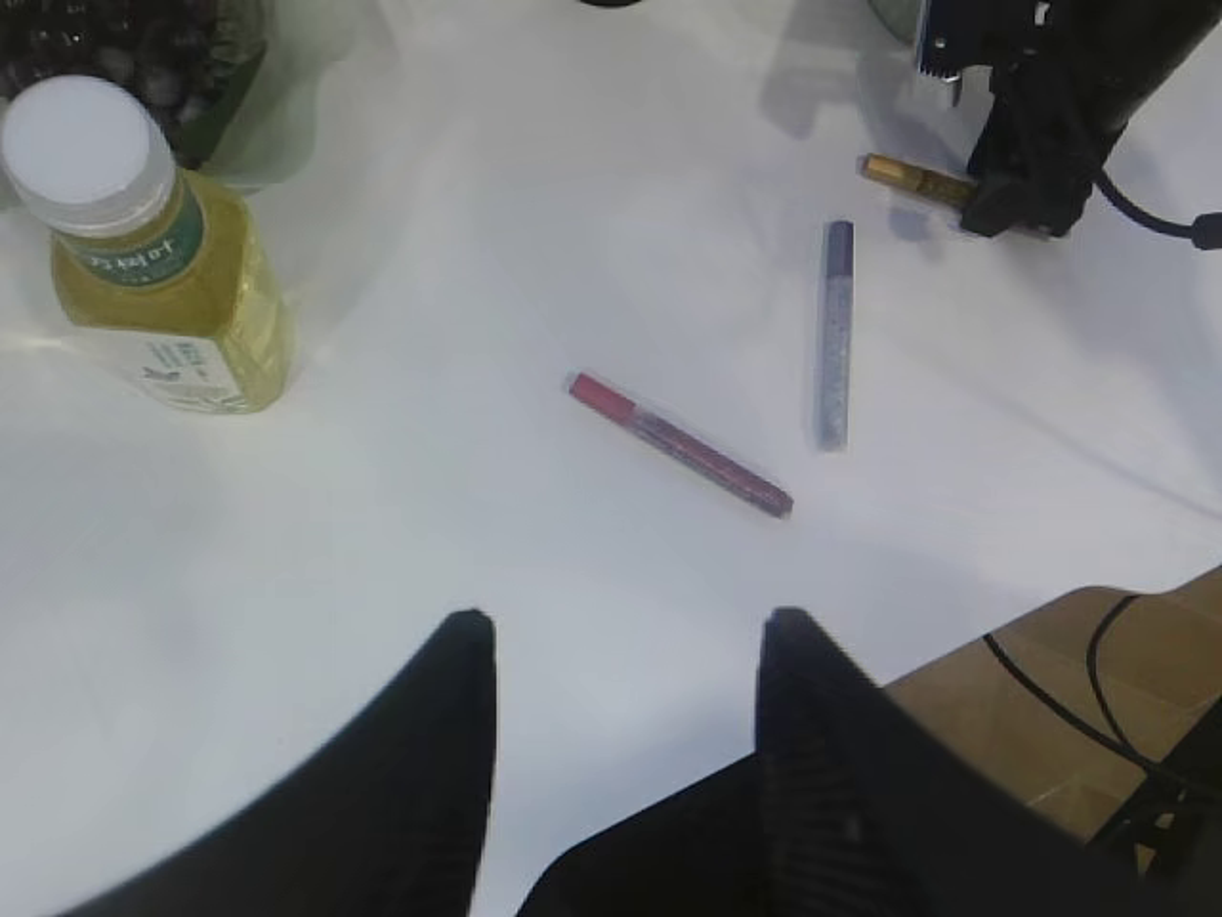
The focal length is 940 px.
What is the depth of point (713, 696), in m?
0.464
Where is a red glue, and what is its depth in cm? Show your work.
Location: (678, 446)
Edge pixels: (569, 378), (791, 512)
Span in pixels = sqrt((791 - 569)^2 + (512 - 378)^2) = 259 px
True span ≈ 13.4 cm
Depth = focal length * true span / span in pixels = 940 * 13.4 / 259 = 48.6 cm
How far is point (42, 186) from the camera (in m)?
0.250
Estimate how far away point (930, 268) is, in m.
0.541
